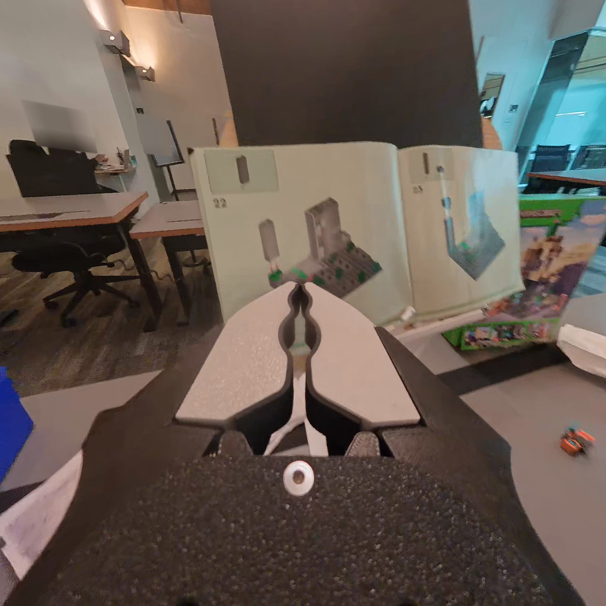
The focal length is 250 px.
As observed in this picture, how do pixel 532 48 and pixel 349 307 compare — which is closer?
pixel 349 307

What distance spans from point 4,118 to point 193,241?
3670 mm

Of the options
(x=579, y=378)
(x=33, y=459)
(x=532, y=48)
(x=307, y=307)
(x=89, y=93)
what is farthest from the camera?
(x=532, y=48)

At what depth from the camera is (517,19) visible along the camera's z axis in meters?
3.754

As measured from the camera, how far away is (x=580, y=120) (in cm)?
416.6

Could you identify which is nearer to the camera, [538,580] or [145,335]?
[538,580]

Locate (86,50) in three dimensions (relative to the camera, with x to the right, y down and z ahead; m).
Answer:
(-2.468, -2.878, 2.897)

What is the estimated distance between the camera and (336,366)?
0.257ft

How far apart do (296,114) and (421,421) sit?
24.5cm

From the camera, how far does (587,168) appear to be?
13.637 feet

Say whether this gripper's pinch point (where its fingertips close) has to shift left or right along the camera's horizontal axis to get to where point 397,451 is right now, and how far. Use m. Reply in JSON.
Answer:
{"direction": "right", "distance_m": 0.023}

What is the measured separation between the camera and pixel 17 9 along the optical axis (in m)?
2.624

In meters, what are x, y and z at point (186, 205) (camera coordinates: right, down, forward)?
(-0.816, -0.679, 1.779)

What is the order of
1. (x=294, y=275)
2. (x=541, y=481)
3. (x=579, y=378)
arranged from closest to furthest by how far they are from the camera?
(x=294, y=275)
(x=541, y=481)
(x=579, y=378)

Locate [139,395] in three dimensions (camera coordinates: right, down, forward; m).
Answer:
(-0.044, 0.025, 0.068)

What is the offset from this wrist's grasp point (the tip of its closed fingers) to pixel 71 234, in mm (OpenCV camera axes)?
(-1139, -326, 1109)

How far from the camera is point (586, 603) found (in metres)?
0.221

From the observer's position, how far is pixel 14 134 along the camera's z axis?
3026mm

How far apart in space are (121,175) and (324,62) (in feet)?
13.866

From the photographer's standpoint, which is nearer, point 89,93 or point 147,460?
point 147,460

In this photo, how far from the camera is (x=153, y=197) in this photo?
4066 millimetres

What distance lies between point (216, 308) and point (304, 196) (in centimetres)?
179.3

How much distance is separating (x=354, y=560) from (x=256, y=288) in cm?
18.9

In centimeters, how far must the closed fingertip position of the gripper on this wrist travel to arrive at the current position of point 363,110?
20.1

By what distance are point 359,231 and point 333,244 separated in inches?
1.12

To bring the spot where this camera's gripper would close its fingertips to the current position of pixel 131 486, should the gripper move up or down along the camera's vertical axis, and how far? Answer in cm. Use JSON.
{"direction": "down", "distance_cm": 4.6}

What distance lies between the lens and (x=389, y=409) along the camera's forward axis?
67 millimetres
